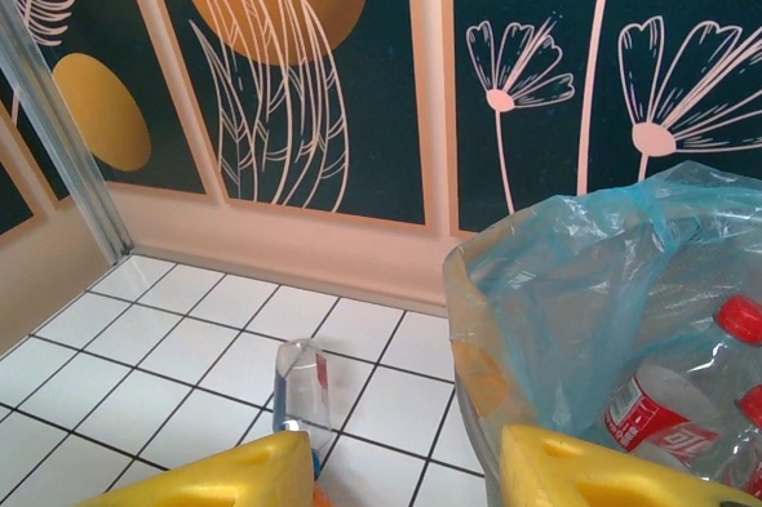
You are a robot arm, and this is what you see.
> Which way should I jog the tool to line it up with the bin at pixel (586, 287), left or right?
right
> How far ahead of your fingertips is the bin at pixel (586, 287), counting only the way the gripper faces, in meters?
about 0.205 m
